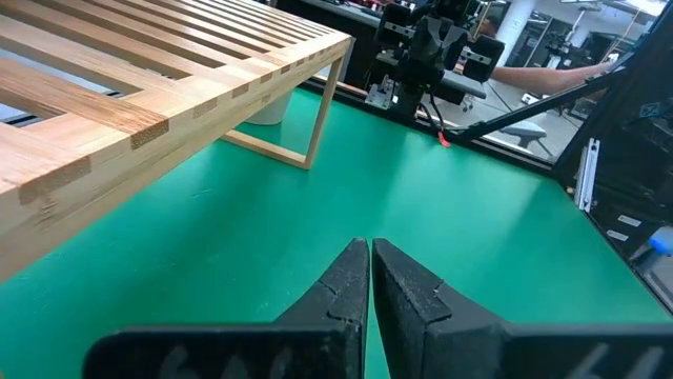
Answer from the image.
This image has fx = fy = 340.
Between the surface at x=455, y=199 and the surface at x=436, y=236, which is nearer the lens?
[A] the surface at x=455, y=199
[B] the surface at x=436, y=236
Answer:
B
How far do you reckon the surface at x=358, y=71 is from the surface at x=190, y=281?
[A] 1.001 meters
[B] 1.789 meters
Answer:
A
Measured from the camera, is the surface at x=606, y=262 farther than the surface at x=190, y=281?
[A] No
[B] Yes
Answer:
B
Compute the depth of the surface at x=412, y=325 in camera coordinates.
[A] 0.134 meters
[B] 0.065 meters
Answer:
B
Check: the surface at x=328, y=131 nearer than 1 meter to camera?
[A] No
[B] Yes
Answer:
B
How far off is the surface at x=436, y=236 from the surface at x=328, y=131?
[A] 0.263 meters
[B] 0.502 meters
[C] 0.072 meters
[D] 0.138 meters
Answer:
A
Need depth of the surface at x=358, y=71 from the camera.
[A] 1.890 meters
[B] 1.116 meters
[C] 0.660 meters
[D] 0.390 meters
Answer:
B
